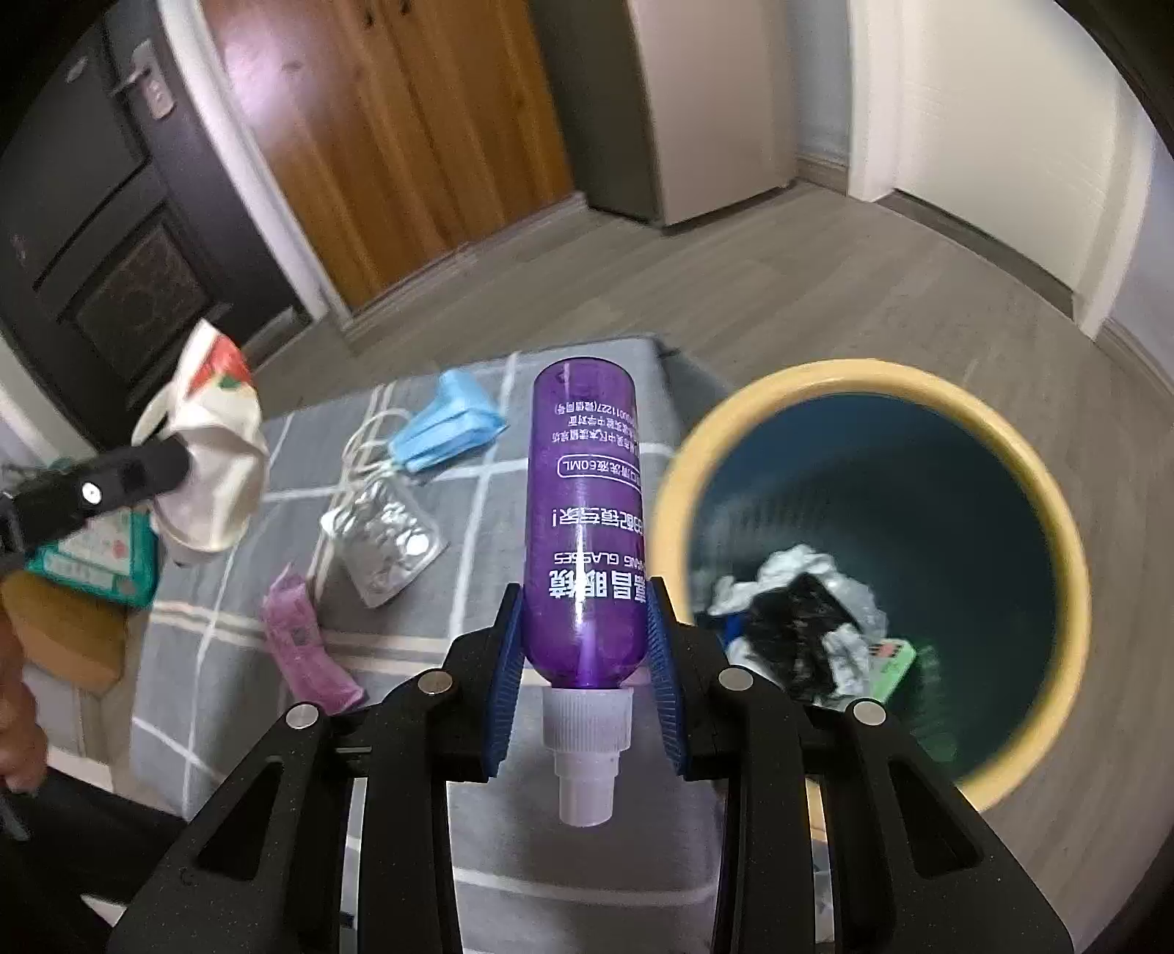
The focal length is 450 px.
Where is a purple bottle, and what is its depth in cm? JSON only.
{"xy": [585, 624], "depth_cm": 9.7}
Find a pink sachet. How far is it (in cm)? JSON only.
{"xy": [312, 674], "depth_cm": 21.2}
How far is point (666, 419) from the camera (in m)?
0.288
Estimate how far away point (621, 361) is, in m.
0.319
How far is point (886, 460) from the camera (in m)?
0.269
